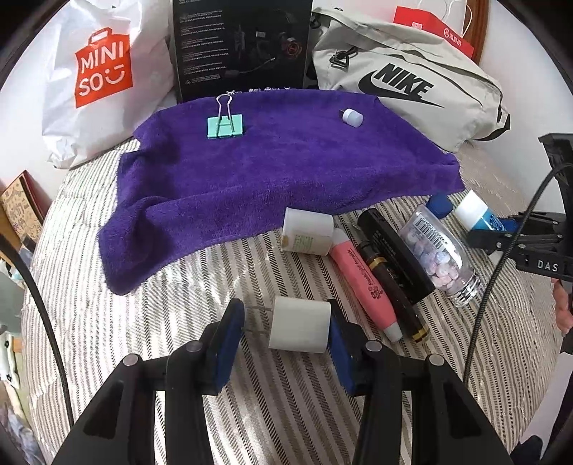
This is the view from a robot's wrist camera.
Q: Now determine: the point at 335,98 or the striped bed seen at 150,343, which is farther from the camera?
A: the point at 335,98
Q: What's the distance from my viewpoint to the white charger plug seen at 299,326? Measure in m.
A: 0.095 meters
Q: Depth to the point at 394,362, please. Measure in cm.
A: 6.2 centimeters
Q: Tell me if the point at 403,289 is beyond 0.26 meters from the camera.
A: nope
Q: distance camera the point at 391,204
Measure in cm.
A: 18.6 centimeters
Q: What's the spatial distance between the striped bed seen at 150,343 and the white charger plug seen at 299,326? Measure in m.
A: 0.096 meters
